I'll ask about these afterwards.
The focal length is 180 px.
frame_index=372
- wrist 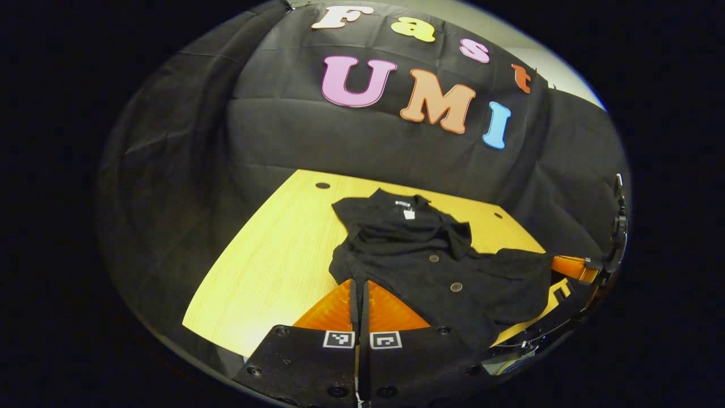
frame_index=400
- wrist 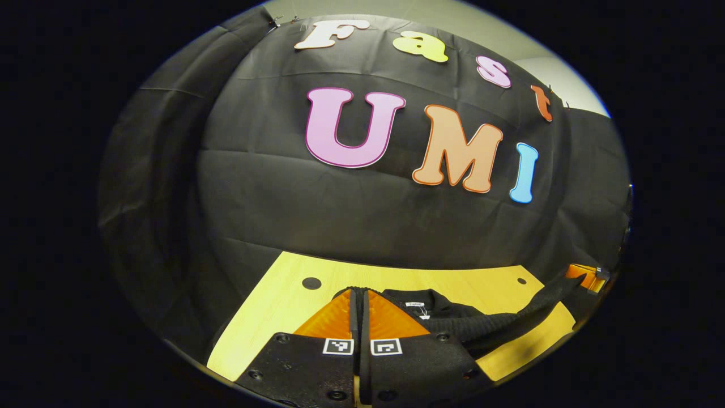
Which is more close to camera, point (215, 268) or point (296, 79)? point (296, 79)
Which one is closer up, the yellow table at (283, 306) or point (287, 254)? the yellow table at (283, 306)
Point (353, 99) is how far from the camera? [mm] 471 millimetres
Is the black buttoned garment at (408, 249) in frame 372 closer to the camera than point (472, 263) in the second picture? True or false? true
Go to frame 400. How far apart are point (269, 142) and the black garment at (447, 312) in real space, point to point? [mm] 737 millimetres
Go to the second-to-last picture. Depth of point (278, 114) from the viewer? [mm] 609 millimetres
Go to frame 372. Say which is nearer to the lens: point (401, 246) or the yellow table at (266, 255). the yellow table at (266, 255)
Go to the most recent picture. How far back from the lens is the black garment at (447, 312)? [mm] 326 millimetres
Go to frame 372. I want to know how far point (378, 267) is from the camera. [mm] 303 millimetres
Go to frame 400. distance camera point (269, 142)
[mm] 483 millimetres
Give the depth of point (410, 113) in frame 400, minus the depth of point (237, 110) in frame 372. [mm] -85 millimetres
